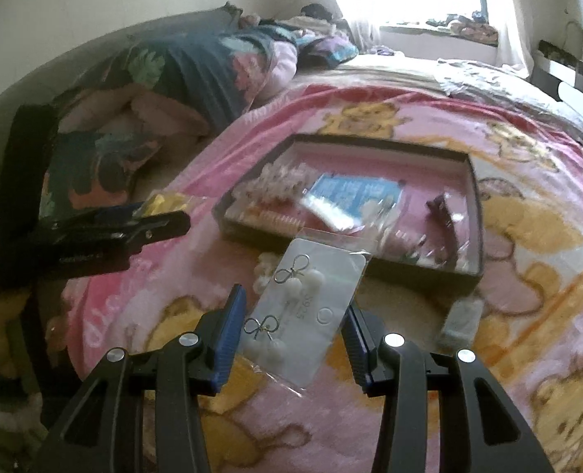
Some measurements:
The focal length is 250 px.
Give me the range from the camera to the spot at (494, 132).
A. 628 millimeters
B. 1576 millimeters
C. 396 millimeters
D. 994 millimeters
C. 396 millimeters
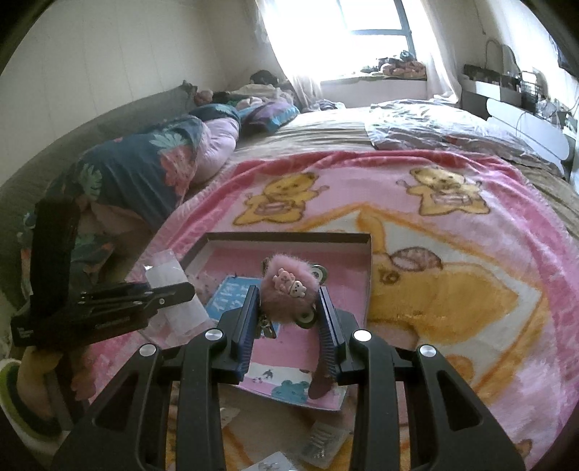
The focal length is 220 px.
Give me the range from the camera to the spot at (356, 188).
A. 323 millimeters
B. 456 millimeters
B. 456 millimeters
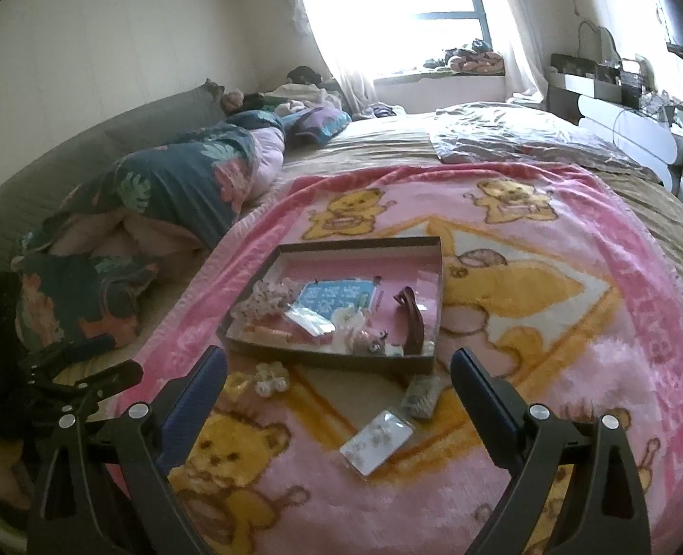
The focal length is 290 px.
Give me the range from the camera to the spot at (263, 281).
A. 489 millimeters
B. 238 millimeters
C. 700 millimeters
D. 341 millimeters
A. 489 millimeters
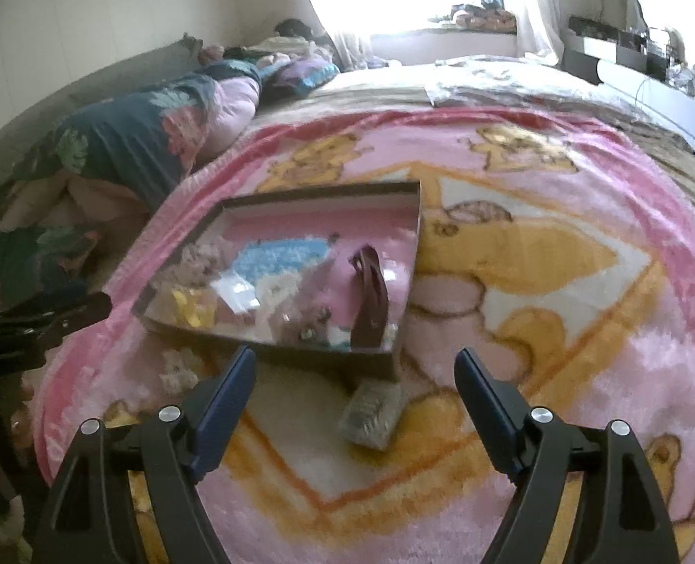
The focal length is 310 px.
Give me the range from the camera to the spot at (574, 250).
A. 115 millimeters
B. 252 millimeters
B. 252 millimeters
